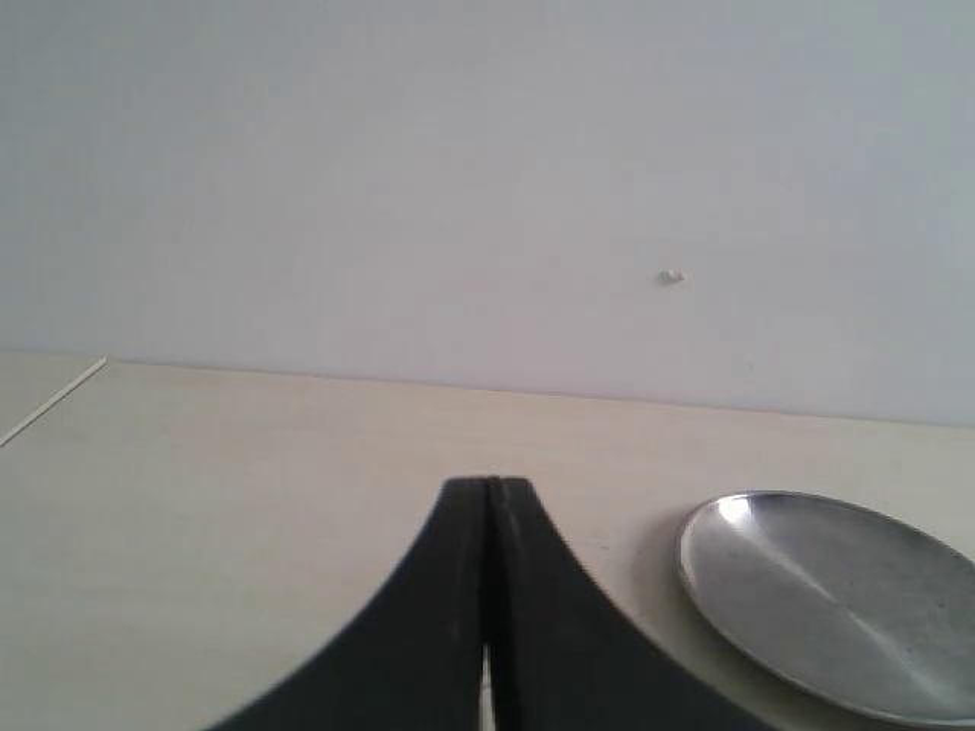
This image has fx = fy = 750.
Pointing the fingers straight at the plate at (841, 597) calls for a shift of 21.8 centimeters right and 24.4 centimeters down.
The gripper's remaining advance to be level with the plate is 27.8 centimeters.
